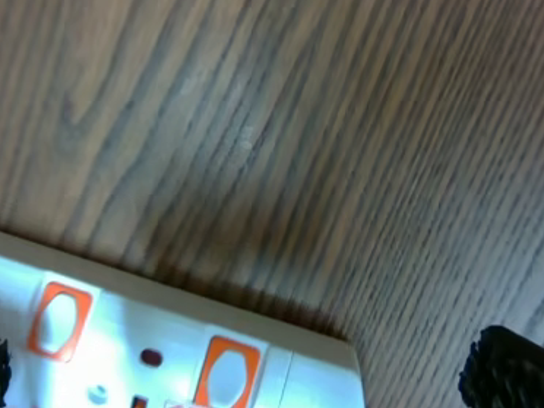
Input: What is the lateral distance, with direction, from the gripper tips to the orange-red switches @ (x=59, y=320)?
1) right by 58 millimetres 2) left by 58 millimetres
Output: 2
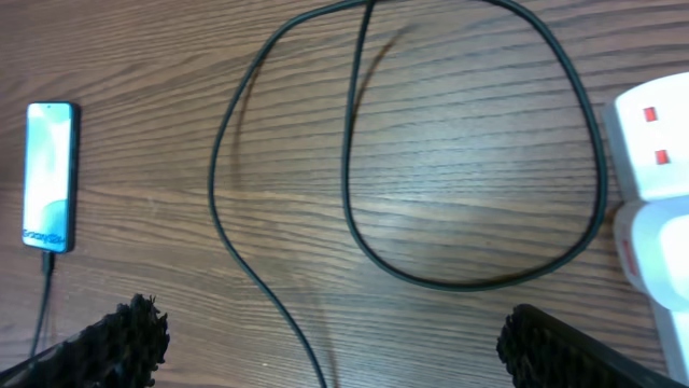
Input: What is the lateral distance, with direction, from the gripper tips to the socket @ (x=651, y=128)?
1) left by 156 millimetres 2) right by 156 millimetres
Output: 2
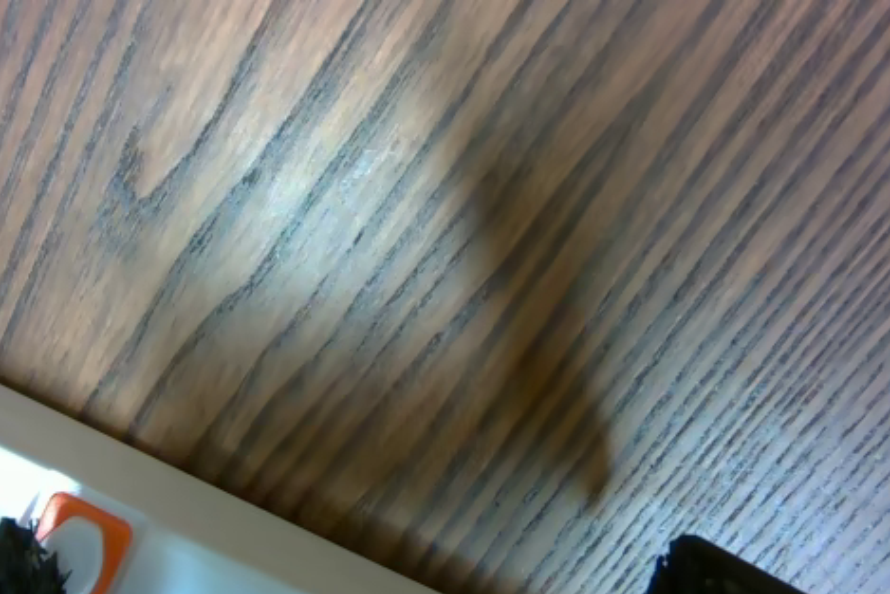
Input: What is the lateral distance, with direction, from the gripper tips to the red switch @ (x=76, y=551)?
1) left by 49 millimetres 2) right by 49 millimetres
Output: 1
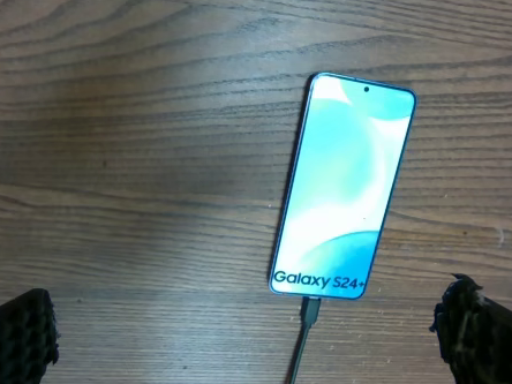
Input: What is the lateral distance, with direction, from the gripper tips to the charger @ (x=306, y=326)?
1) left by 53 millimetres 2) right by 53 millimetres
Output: 2
